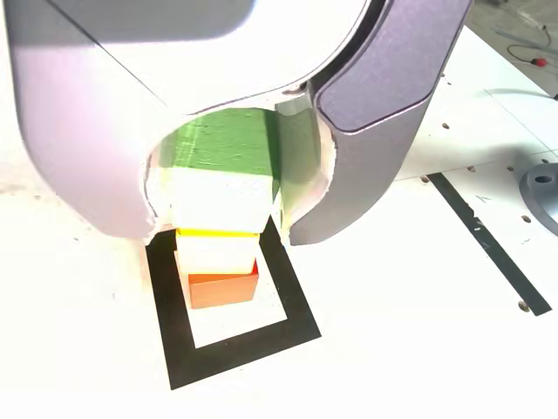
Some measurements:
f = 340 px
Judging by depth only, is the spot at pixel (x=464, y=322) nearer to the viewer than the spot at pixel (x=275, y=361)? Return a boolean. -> False
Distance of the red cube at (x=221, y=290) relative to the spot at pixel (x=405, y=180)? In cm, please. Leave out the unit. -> 21.3
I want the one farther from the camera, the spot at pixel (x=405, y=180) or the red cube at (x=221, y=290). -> spot at pixel (x=405, y=180)
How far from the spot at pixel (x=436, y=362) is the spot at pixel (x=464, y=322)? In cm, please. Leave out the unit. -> 4.2
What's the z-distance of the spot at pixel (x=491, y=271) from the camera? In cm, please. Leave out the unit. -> 28.2
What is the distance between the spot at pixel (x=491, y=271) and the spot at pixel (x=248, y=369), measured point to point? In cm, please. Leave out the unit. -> 21.5
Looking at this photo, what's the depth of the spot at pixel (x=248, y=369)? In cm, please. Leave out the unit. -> 20.6
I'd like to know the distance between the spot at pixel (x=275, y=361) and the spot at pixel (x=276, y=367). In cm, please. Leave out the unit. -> 0.4
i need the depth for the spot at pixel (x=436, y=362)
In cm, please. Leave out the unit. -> 22.9
